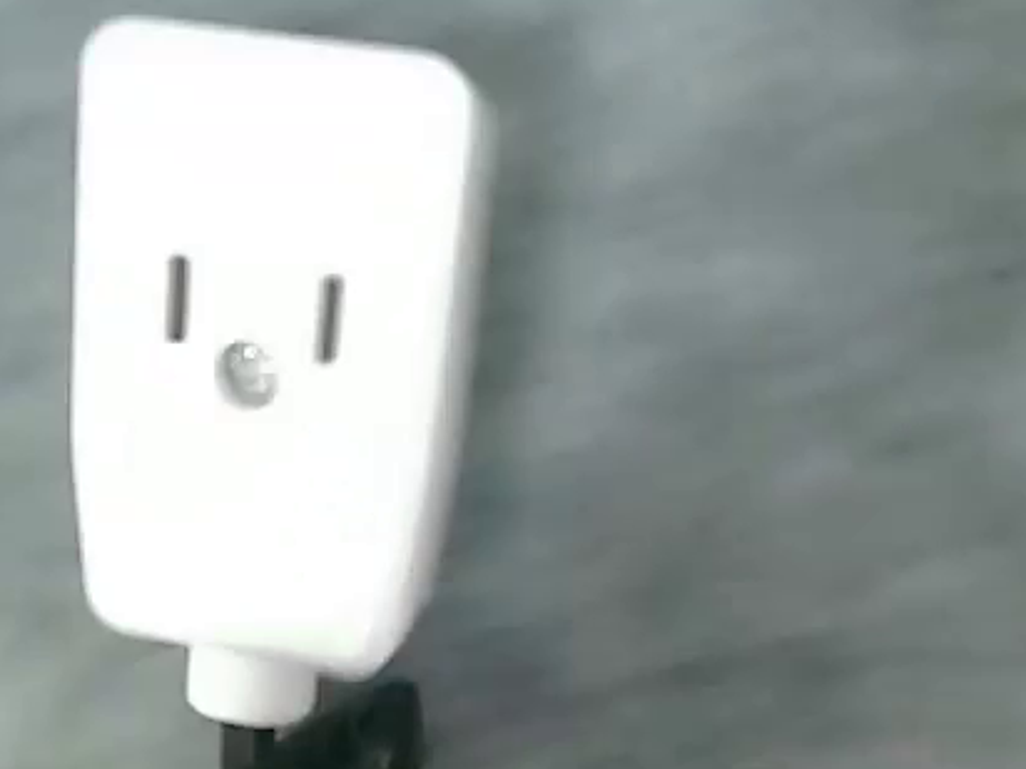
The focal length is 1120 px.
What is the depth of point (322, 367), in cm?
8.9
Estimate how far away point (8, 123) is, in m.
0.10
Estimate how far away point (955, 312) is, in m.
0.12
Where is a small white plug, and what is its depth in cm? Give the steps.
Position in the image: (285, 187)
Opposite edges: (263, 725), (287, 39)
Span in the image = √((287 − 263)² + (725 − 39)²) = 686 px
True span ≈ 5.8 cm
Distance from the camera = focal length × true span ÷ span in the image = 1120 × 5.8 ÷ 686 = 9.5 cm
